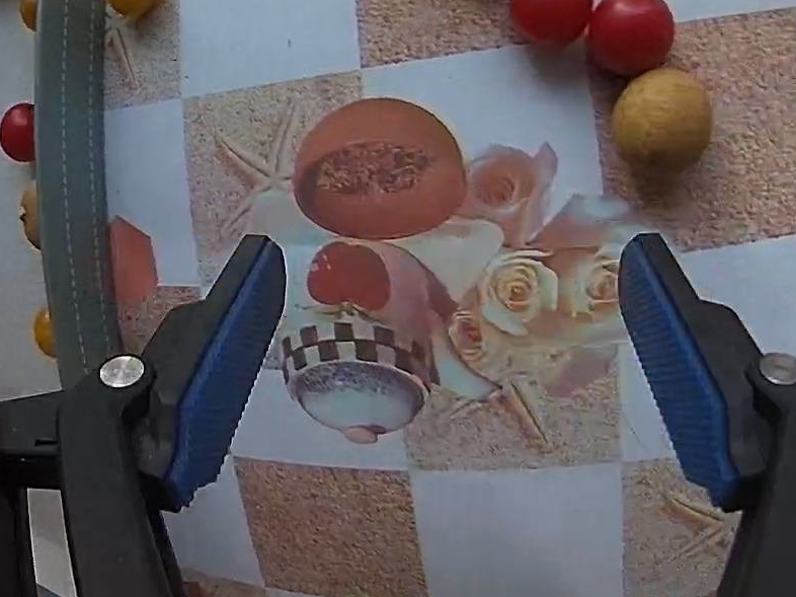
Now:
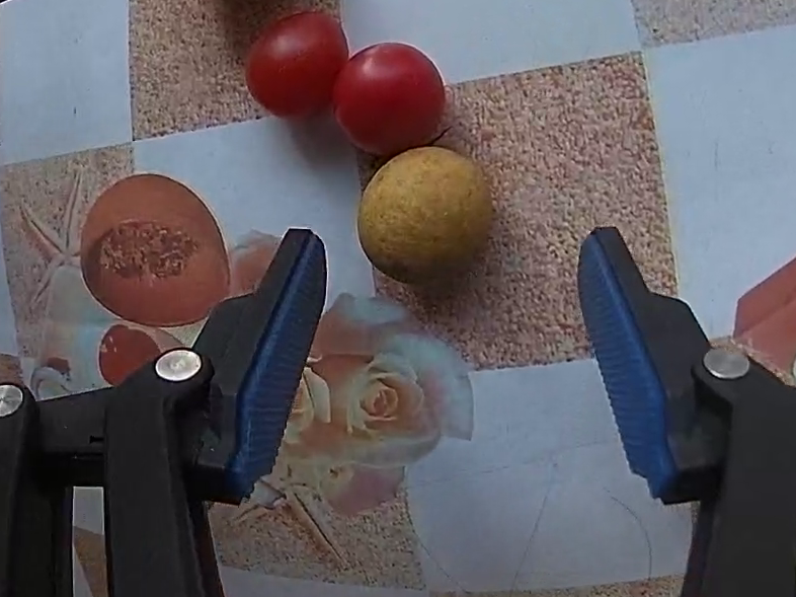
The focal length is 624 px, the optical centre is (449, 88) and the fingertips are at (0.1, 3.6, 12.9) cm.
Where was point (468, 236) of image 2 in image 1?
[704, 133]
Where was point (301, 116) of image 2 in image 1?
[554, 44]
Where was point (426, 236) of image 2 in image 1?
[682, 131]
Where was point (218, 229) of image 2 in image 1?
[456, 145]
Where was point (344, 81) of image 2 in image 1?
[600, 16]
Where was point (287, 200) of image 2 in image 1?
[523, 117]
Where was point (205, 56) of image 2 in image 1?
out of view
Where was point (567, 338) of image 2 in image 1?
[752, 222]
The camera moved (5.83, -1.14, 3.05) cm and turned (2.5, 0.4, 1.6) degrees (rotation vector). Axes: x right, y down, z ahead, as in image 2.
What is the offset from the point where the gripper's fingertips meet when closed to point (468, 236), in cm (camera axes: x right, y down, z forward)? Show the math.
Same point in image 1: (704, 133)
Lens distortion: too large to triangulate
Estimated depth: about 11.2 cm
Right of the camera = (x - centre x) * depth / focal length = (468 - 449) * 11.2 / 624 = 0.3 cm
Down from the camera = (y - centre y) * depth / focal length = (236 - 88) * 11.2 / 624 = 2.7 cm
From the fingertips = (right, down, depth) - fingertips = (0.3, 2.7, 11.2) - (0.1, 3.6, 12.9) = (0.2, -0.9, -1.7) cm
Between the fingers? maybe
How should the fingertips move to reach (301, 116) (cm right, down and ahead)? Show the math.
Same point in image 1: (554, 44)
Lens distortion: small
Without the rotation = (554, 44) rotated by (-2.5, -0.4, -1.6) degrees = (548, 68)
Disparity in x = 548 - 301 = 247 px
Pixels from centre = 548 - 449 = 99 px
Depth = (focal length * move right - pixels from centre * move ahead) / disparity = (624 * 5.83 - 99 * 3.05) / 247 = (3637.92 - 301.95) / 247 = 3335.97 / 247 = 13.5 cm
Right of the camera = (x - centre x) * depth / focal length = (301 - 449) * 13.5 / 624 = -3.2 cm
Down from the camera = (y - centre y) * depth / focal length = (116 - 88) * 13.5 / 624 = 0.6 cm
From the fingertips = (right, down, depth) - fingertips = (-3.2, 0.6, 13.5) - (0.1, 3.6, 12.9) = (-3.3, -3.0, 0.6) cm
Between the fingers? no
